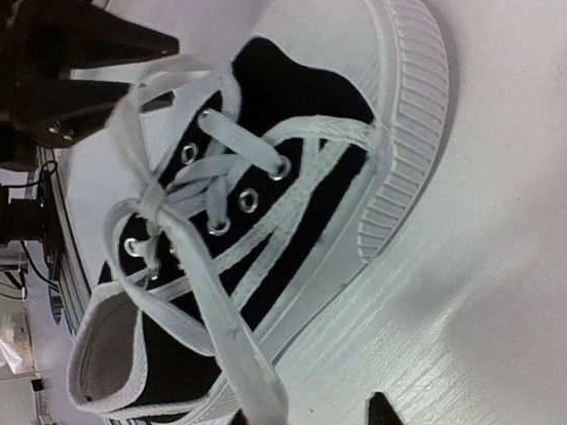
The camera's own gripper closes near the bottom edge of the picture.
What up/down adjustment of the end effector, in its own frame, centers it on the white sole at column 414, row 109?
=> up: 7.5 cm
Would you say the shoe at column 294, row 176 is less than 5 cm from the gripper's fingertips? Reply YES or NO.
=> NO
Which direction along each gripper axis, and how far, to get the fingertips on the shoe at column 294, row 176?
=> left: 0.9 cm, up: 5.3 cm, forward: 4.5 cm
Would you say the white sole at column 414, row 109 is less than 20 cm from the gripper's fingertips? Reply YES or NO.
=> YES
